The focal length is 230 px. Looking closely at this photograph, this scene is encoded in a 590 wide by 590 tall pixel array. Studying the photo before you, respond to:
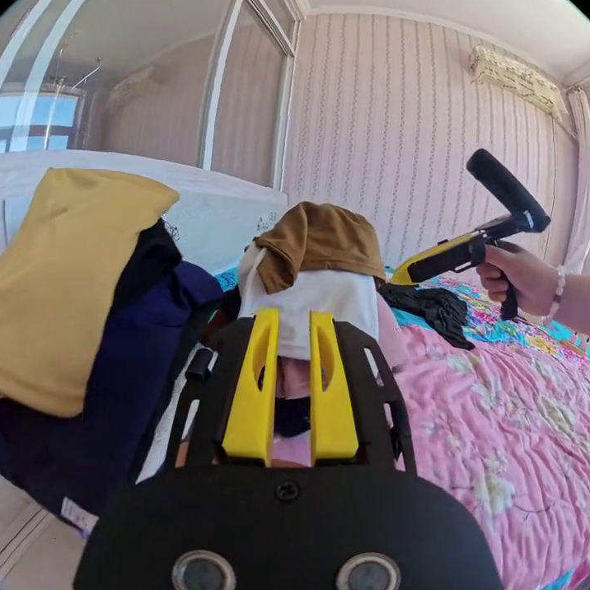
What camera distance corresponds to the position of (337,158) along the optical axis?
1606 mm

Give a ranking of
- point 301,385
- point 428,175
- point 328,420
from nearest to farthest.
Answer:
point 328,420
point 301,385
point 428,175

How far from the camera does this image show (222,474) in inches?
1.80

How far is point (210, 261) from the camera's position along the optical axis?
0.87 meters

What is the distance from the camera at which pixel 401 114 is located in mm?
1336

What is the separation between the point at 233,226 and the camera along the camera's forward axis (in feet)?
3.38

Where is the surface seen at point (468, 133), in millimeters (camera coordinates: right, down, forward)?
(1301, -1250, 1211)

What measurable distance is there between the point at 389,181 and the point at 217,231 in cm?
134.0

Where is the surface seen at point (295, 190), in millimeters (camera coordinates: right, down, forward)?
(3, -841, 1777)

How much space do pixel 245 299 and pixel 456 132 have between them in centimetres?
201.8

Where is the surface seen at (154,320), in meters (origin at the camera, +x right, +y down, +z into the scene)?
(-0.128, 0.021, 0.189)

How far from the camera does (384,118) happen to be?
1.39 m

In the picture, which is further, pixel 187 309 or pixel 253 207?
pixel 253 207

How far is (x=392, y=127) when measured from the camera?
1397 millimetres

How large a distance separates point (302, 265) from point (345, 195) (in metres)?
1.58

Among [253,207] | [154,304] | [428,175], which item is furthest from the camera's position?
[428,175]

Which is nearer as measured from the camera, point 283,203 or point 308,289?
point 308,289

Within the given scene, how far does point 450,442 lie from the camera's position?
0.959 ft

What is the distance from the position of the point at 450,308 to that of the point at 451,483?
2.677ft

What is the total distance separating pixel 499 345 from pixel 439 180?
1.34 meters

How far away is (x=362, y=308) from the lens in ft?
1.03

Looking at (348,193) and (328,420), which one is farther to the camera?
(348,193)

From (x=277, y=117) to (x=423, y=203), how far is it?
52.03 inches
